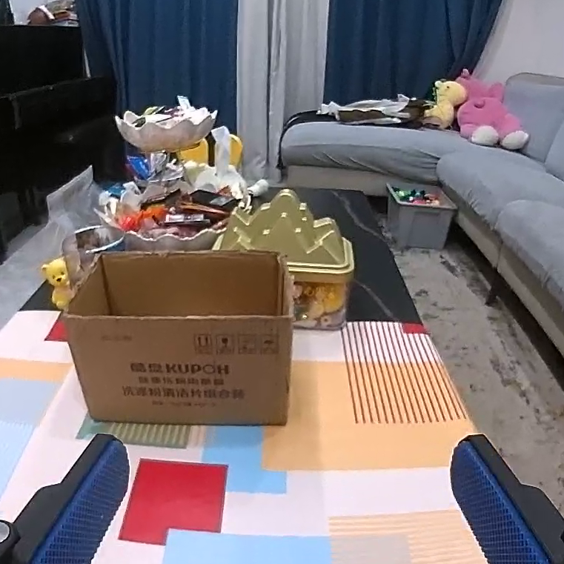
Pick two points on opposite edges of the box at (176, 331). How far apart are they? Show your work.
Physical size ~ 20.7 cm
Opposite edges: (176, 251), (176, 424)
Apparent size = 424 - 251 = 173 px
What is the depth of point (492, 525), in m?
0.088
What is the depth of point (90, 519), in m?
0.089
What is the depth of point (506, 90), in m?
2.403
